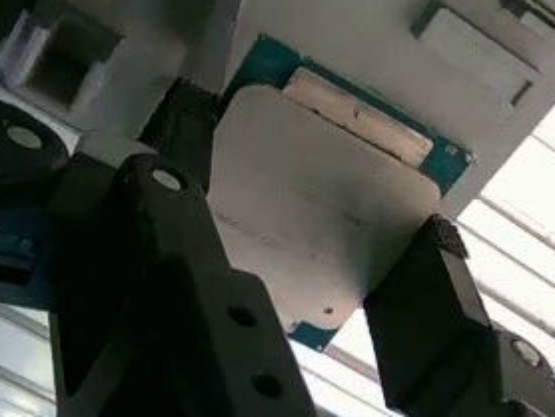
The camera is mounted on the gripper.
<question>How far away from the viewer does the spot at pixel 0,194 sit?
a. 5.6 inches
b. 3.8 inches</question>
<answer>b</answer>
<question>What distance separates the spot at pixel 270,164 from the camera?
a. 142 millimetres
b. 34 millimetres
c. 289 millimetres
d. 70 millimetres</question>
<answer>a</answer>
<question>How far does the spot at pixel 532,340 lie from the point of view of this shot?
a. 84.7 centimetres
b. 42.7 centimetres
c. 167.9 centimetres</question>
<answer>b</answer>
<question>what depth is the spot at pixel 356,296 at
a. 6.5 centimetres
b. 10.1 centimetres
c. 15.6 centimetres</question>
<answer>c</answer>
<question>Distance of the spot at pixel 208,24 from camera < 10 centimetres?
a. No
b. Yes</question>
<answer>a</answer>
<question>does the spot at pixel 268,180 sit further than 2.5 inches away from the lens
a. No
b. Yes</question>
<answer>b</answer>
